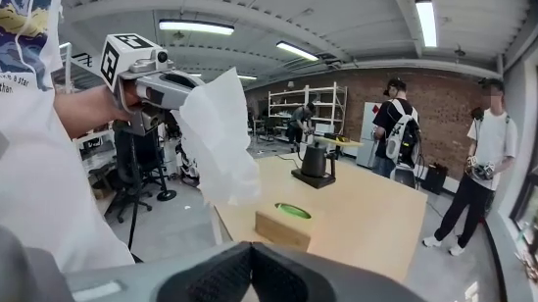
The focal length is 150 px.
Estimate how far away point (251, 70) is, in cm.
490.0
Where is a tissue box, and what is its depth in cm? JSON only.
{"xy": [282, 227], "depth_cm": 35.0}
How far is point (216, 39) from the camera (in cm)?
275.6
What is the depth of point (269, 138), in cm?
535.8
